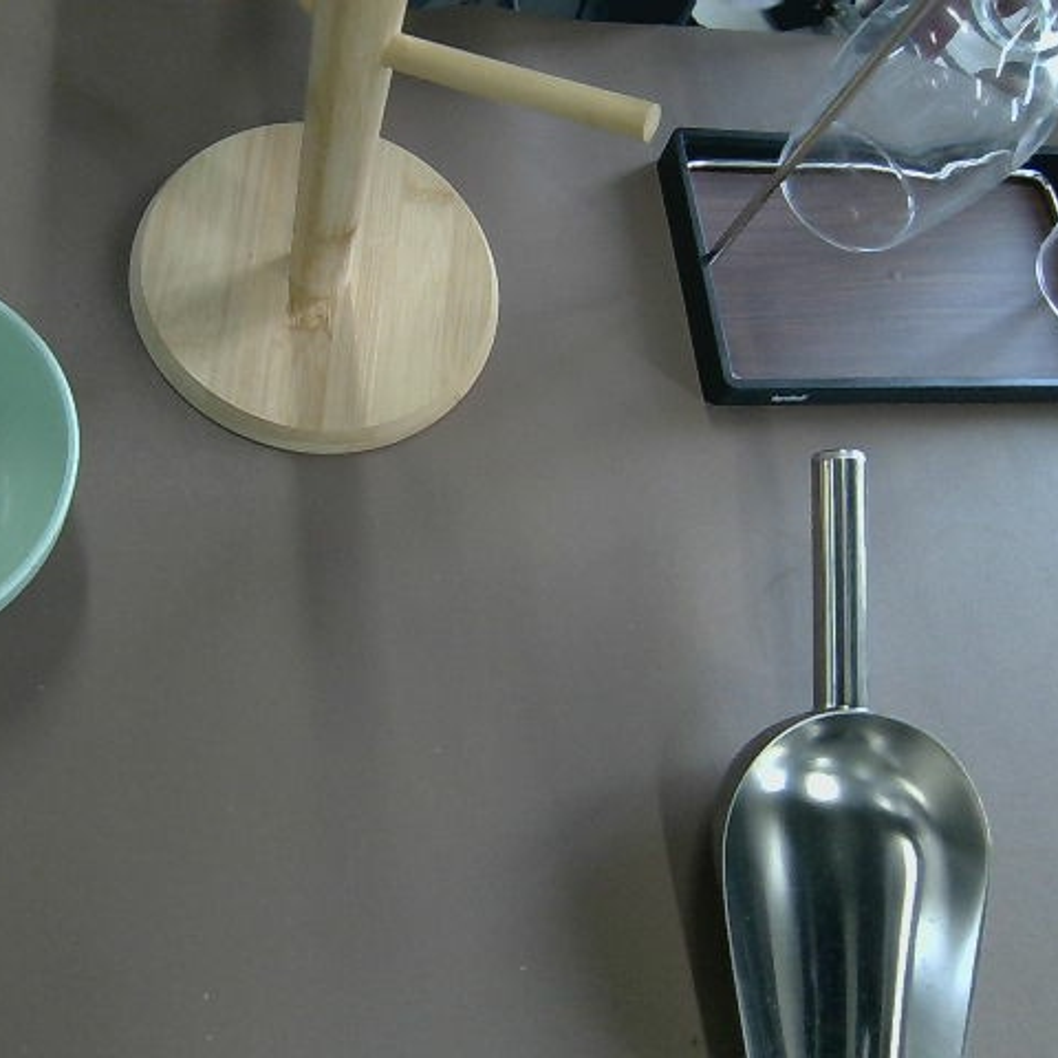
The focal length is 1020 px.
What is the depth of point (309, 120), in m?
0.321
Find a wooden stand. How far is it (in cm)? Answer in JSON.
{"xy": [316, 292], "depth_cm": 39.8}
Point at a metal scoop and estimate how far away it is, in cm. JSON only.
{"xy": [854, 836], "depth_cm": 35.4}
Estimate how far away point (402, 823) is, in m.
0.354
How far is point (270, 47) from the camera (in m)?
0.457
